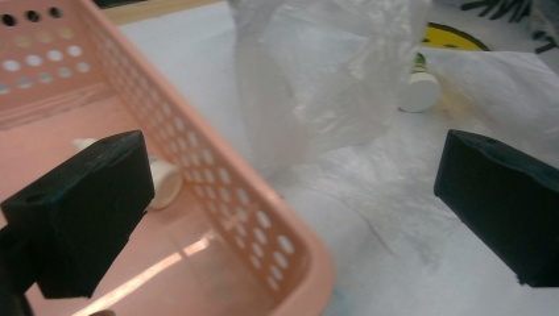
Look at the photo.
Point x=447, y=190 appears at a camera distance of 3.1 in.
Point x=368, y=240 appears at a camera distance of 7.8 in.
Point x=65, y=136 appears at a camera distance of 9.1 in.
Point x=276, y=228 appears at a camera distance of 4.8 in.
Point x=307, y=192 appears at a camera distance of 8.6 in.
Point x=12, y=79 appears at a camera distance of 9.0 in.
